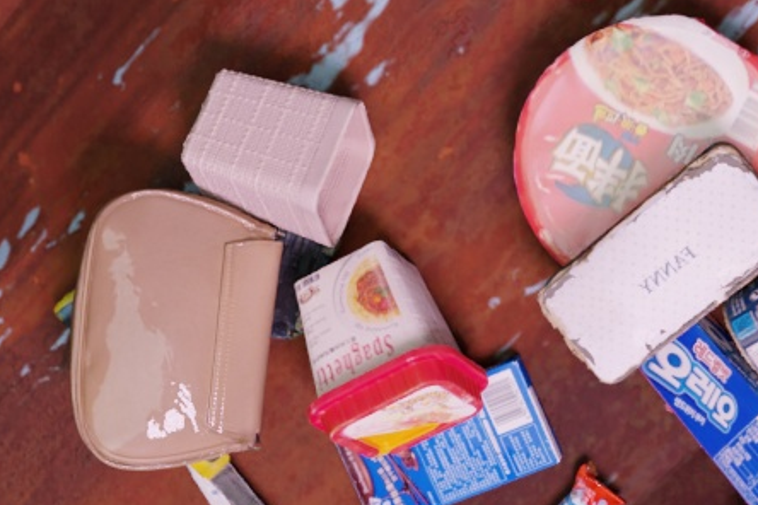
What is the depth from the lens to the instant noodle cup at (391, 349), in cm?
113.5
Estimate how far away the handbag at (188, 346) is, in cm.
115.1
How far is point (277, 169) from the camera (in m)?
1.09
